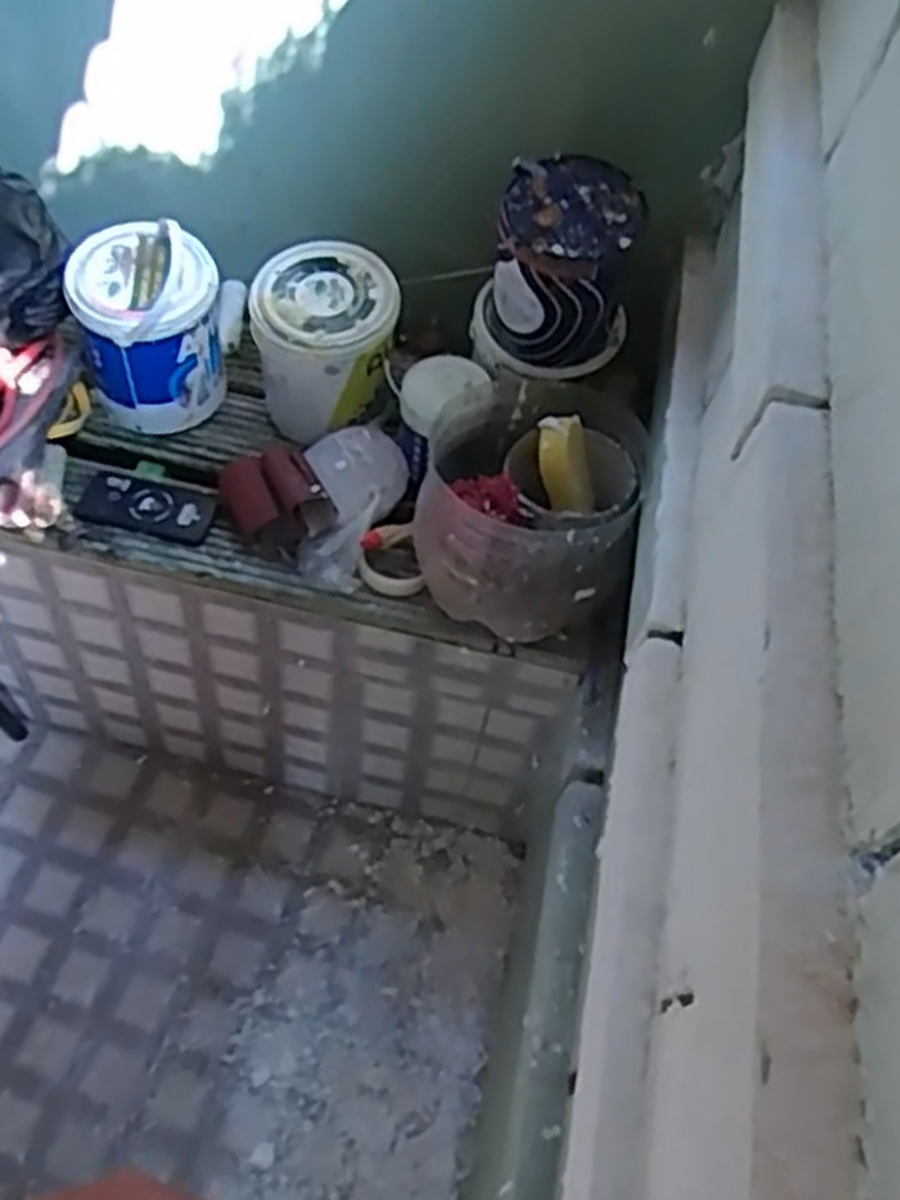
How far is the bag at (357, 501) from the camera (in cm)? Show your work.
Opposite edges: (358, 425), (349, 592)
Real size across the line of sight ~ 20.5 cm
Size in pixels = sqrt((358 - 349)**2 + (592 - 425)**2) = 167 px
Focal length ~ 1010 px
Depth = focal length * real size / size in pixels = 1010 * 20.5 / 167 = 124.0 cm
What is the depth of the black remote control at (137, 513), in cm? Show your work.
Opposite edges: (84, 492), (212, 523)
Real size across the line of sight ~ 16.5 cm
Size in pixels = sqrt((212 - 84)**2 + (523 - 492)**2) = 132 px
Depth = focal length * real size / size in pixels = 1010 * 16.5 / 132 = 126.2 cm
